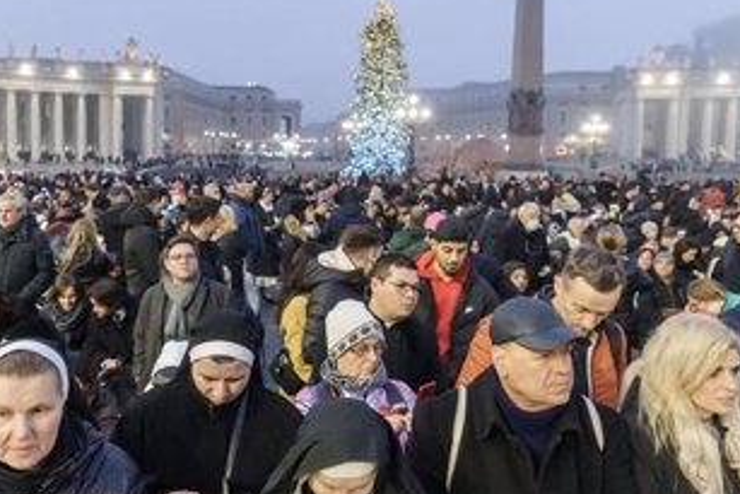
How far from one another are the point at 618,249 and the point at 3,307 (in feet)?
16.9

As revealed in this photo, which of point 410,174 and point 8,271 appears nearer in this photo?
point 8,271

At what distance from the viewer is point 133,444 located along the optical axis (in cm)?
313

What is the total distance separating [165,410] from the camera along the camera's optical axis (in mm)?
3148

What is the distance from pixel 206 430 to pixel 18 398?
3.38ft

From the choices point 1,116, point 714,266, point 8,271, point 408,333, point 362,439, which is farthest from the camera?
point 1,116

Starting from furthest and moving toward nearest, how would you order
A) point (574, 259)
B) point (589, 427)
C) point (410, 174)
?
point (410, 174), point (574, 259), point (589, 427)

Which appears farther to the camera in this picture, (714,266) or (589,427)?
(714,266)

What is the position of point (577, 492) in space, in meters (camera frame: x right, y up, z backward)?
(0.62, -0.75, -2.57)

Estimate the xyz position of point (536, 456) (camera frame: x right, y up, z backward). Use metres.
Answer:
(0.50, -0.64, -2.57)

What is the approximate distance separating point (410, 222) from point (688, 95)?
3013 inches

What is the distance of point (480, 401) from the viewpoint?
2.59 m

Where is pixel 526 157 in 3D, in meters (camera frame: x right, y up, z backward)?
(7.27, 4.24, -38.69)

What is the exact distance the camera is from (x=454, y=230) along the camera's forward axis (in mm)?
5439

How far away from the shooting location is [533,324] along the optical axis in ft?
8.15

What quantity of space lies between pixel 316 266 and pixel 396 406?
171 cm

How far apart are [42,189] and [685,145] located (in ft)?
235

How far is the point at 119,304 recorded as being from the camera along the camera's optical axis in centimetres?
626

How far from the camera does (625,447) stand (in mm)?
2651

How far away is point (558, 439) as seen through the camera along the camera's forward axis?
250 centimetres

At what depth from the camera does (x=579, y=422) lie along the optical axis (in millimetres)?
2560

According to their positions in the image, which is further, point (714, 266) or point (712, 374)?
point (714, 266)

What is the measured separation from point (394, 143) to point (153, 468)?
3062 centimetres
